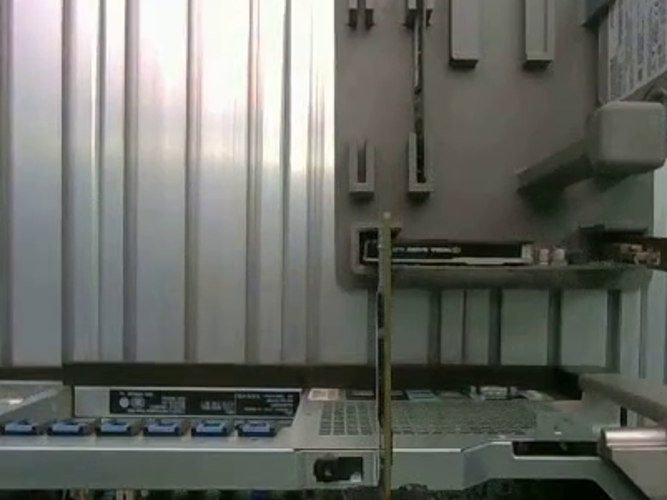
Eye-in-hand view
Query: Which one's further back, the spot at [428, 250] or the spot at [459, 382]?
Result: spot at [459, 382]
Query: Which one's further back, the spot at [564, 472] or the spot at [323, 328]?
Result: spot at [323, 328]
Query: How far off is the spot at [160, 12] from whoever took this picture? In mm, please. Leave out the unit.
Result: 437
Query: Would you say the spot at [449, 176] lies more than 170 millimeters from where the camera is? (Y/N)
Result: Y
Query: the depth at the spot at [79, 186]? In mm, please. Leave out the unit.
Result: 430
